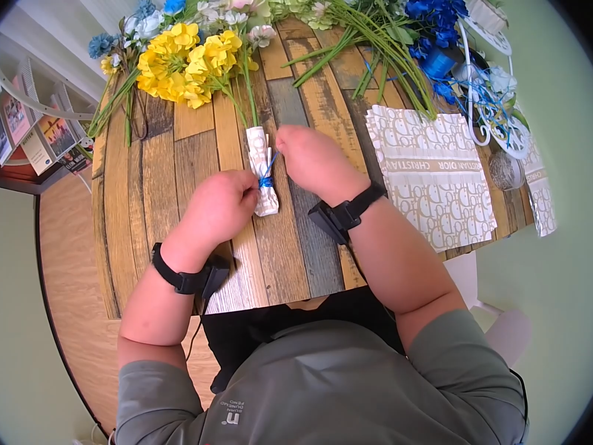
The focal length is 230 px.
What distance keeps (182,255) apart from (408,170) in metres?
0.39

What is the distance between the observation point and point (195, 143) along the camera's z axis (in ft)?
1.24

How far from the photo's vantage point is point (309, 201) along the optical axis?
0.37 m

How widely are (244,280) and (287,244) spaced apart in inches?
3.58

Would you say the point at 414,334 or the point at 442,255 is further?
the point at 442,255

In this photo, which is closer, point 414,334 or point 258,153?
point 414,334

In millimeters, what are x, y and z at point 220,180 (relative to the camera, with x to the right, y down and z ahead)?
(-97, -55, 280)

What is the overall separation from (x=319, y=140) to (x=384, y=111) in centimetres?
18.4

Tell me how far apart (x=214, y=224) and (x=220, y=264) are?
80 millimetres

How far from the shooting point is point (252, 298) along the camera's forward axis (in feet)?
1.16

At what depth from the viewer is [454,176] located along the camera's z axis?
0.37 meters

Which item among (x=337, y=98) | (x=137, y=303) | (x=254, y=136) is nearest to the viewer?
(x=137, y=303)

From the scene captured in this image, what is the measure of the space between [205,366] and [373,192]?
1.24 meters

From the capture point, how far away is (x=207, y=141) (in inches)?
14.88

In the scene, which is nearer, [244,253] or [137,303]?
[137,303]

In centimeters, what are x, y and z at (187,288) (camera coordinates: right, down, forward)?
(-14.6, 8.8, 27.4)

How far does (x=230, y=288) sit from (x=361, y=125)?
370 millimetres

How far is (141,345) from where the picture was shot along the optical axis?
248 mm

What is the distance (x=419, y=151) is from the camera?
0.38m

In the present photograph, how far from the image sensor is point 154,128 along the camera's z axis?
0.38m

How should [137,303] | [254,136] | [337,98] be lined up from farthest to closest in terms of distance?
[337,98], [254,136], [137,303]

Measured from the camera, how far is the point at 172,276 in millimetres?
262

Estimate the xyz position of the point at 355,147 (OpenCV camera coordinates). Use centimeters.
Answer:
(10.5, -13.2, 38.1)
